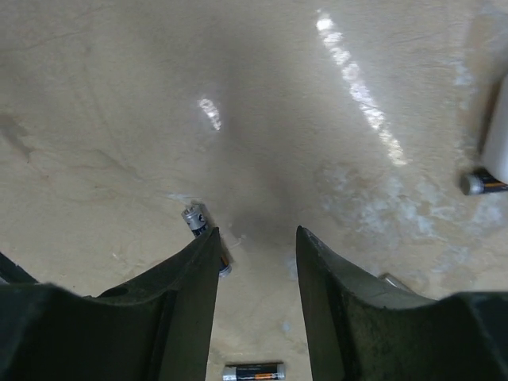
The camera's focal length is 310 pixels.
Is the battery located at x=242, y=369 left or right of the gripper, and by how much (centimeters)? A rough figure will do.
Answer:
My estimate is 1 centimeter to the left.
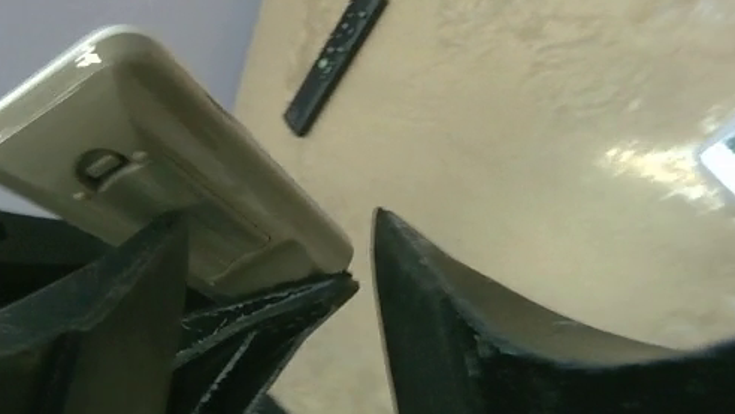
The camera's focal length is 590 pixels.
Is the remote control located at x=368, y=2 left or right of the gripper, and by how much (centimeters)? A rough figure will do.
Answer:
My estimate is 8 centimeters to the right.
